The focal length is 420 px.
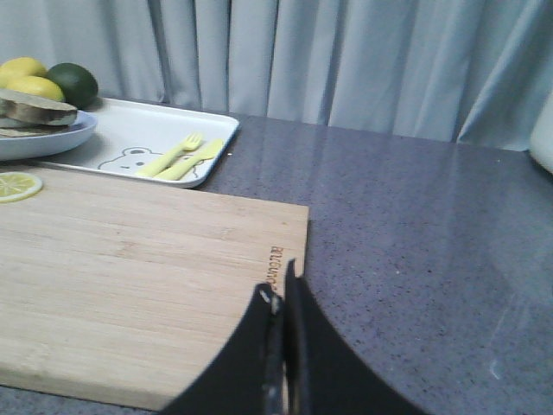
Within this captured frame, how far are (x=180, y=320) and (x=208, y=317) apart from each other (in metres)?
0.018

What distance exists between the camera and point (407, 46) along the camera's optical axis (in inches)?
27.29

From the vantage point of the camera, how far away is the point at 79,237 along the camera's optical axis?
1.141 feet

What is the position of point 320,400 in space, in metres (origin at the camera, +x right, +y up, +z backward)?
(0.007, -0.030, -0.063)

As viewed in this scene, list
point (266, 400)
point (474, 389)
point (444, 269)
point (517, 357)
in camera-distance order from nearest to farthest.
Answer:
point (266, 400) < point (474, 389) < point (517, 357) < point (444, 269)

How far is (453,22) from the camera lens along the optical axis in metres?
0.648

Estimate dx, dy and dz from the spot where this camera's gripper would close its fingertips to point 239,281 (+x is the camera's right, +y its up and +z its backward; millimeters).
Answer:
(-29, -31, -203)

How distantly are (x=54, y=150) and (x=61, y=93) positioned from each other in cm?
19.7

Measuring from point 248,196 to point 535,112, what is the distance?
523 millimetres

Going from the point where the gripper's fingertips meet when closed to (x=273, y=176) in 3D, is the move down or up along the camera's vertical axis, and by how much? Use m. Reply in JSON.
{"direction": "up", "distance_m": 0.058}

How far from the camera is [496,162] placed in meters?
0.681

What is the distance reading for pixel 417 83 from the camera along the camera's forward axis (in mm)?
710

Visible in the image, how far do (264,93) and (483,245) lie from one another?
1.496 feet

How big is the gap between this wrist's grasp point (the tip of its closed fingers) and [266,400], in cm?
5.3

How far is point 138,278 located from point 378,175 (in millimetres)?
376

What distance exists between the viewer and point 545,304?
0.364m

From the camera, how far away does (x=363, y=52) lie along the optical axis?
27.19 inches

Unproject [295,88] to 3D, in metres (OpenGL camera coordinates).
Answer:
(0.039, 0.190, -0.746)

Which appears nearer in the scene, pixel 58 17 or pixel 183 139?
pixel 183 139

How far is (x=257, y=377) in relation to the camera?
0.070 meters

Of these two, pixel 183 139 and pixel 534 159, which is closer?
pixel 183 139

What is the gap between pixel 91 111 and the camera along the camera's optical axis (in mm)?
672

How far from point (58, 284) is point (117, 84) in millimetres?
564

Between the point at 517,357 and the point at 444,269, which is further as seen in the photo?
the point at 444,269

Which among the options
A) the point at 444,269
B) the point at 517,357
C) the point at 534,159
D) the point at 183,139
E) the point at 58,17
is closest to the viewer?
the point at 517,357

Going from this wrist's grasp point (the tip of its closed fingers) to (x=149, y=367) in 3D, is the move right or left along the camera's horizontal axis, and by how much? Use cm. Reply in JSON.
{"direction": "left", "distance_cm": 7.4}

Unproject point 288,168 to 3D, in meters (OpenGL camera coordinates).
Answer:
(0.019, 0.039, -0.570)
